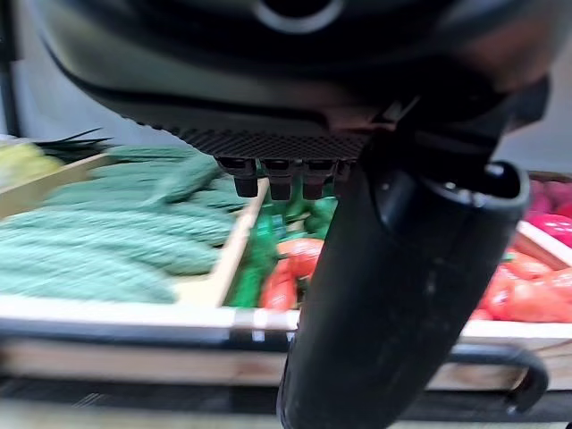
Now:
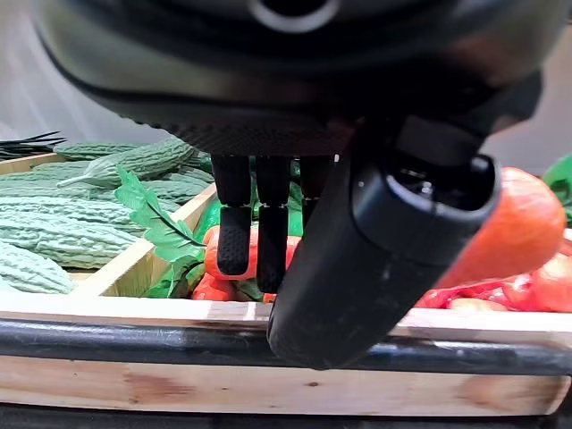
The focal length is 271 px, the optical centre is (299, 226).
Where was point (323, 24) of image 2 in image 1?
on the gripper
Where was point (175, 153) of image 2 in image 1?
hidden
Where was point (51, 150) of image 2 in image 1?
[99, 151]
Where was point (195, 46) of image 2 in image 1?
on the gripper
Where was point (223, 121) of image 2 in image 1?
on the gripper
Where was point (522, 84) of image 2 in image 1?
on the gripper
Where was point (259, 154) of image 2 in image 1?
on the gripper
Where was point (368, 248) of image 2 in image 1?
on the gripper
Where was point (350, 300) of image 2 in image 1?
on the gripper
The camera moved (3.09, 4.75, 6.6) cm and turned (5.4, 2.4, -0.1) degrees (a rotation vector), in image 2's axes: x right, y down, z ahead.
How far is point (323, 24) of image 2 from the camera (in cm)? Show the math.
Match in image 1: it moves with the camera, so can't triangulate
Depth ~ 4.0 cm
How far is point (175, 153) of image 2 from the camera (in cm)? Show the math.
Match in image 1: hidden, so can't triangulate
Depth ~ 44.9 cm
